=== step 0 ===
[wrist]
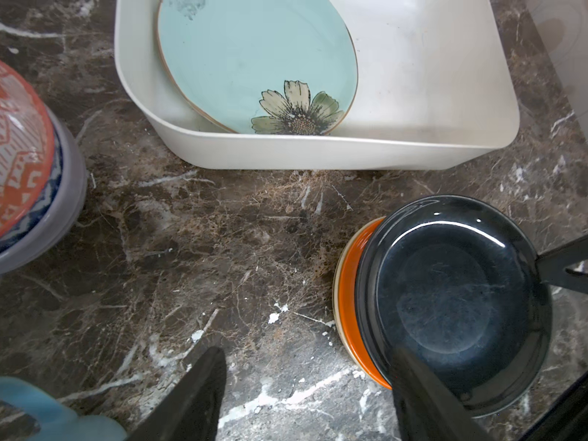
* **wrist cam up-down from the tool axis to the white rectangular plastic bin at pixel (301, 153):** 0.043 meters up
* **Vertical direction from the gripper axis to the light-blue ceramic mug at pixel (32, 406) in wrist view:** Down
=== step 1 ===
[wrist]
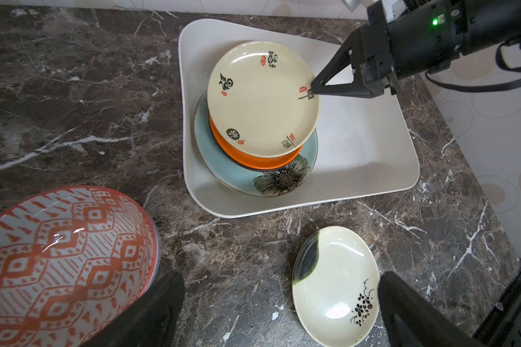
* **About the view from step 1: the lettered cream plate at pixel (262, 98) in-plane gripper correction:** 0.023 meters left, 0.046 meters up
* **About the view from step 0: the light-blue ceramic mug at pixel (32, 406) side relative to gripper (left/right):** Left
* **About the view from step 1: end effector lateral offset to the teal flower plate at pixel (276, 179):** 0.003 meters left
